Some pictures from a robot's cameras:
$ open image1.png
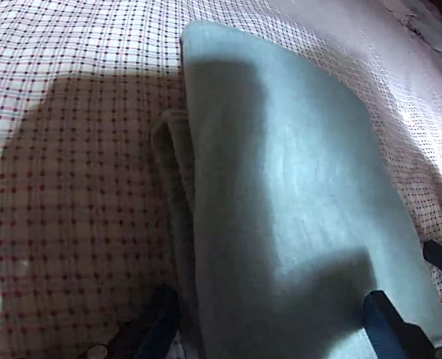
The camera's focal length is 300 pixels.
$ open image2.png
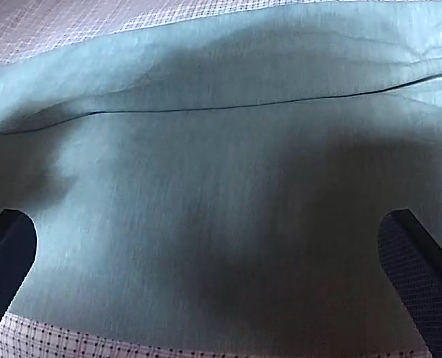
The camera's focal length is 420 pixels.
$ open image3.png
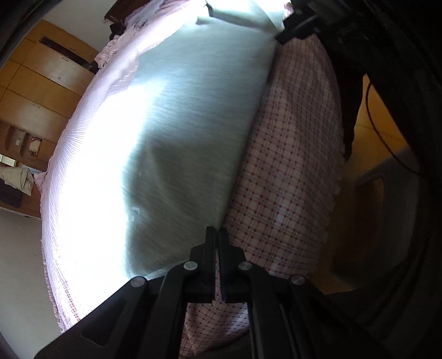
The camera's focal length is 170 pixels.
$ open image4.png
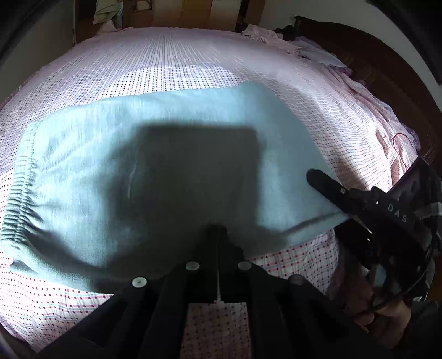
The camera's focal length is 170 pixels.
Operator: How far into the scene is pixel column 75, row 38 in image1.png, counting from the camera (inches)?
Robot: about 6.1 inches
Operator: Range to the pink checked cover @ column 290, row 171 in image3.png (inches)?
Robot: about 4.4 inches
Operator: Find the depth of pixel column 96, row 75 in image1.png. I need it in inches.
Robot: about 5.8 inches
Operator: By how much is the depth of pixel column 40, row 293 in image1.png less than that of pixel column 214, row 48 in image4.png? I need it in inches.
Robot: 11.0 inches
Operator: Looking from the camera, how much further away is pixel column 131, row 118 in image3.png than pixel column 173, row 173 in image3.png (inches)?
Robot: about 2.1 inches
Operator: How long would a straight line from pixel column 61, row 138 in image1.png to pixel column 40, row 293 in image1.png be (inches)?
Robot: about 2.6 inches
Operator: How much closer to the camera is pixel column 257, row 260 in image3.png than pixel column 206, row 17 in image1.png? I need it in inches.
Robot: 4.8 inches
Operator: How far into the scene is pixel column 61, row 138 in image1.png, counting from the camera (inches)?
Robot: about 4.8 inches
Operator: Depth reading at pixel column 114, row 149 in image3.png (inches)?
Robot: about 7.3 inches
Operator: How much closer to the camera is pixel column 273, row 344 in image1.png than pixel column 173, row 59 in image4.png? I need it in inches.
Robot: 6.6 inches
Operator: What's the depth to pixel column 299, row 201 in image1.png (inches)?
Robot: about 4.8 inches
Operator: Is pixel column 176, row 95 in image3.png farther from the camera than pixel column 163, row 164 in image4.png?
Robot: yes
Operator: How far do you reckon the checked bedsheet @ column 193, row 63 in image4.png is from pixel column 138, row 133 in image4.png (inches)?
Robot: about 9.0 inches
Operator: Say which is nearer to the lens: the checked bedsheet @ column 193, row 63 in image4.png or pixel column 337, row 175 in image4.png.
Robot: pixel column 337, row 175 in image4.png
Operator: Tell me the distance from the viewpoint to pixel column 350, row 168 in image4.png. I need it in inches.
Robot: about 7.3 inches
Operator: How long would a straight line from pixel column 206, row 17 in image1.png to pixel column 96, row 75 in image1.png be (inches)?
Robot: about 4.9 inches
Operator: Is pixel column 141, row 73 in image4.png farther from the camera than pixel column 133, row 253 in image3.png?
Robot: yes
